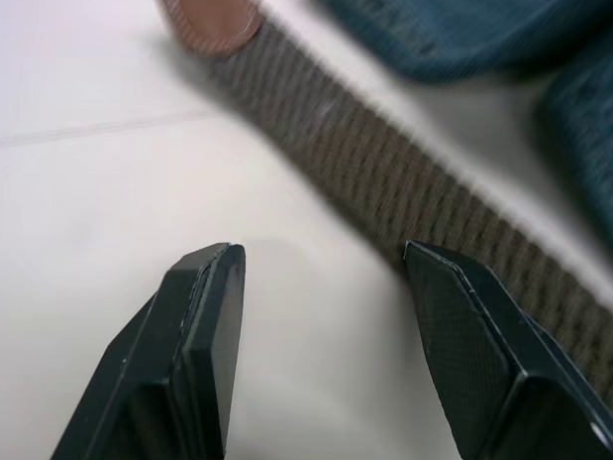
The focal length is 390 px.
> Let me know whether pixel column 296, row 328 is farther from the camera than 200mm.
No
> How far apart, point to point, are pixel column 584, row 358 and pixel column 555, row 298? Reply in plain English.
About 13mm, straight-line.
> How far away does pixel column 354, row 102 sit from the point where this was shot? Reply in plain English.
About 117mm.
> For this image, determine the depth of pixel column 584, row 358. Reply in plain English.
About 79mm.
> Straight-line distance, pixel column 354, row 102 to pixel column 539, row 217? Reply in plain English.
Looks like 62mm.
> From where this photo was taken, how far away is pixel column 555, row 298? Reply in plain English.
Around 84mm.
